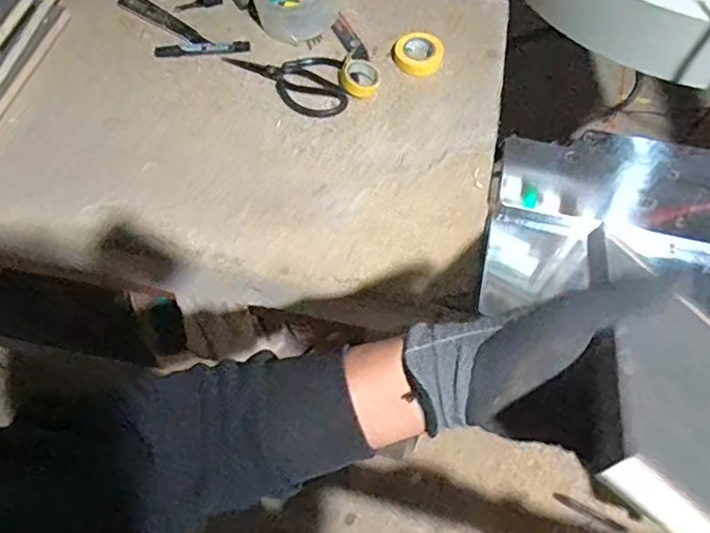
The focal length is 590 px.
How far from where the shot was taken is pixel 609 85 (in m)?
1.874

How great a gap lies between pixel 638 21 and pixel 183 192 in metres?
0.639

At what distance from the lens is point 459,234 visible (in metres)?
0.671

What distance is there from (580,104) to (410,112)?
1.395m

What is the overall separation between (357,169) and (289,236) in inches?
4.75

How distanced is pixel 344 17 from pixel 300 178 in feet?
0.896

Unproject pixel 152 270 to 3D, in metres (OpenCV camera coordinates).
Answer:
(-0.239, 0.004, 0.693)

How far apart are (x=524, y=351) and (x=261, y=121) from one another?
51.9 cm

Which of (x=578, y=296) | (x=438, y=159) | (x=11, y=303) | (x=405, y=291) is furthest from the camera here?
(x=11, y=303)

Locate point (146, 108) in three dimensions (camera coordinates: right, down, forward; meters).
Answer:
(-0.278, -0.211, 0.776)

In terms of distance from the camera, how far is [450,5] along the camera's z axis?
839 mm

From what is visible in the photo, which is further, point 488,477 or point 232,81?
point 488,477

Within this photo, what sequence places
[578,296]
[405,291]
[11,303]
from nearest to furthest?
[578,296] < [405,291] < [11,303]

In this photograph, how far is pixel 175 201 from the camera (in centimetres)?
69.1

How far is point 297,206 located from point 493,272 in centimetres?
23.7

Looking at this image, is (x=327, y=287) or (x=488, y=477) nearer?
(x=327, y=287)

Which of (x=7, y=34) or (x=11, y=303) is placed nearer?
(x=7, y=34)

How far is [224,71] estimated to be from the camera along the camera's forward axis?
0.781m

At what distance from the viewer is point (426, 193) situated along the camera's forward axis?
2.288ft

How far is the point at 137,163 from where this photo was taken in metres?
0.716

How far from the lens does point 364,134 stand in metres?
0.736

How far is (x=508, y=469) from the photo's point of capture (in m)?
1.438

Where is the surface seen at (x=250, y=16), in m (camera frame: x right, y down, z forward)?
(-0.152, -0.364, 0.845)
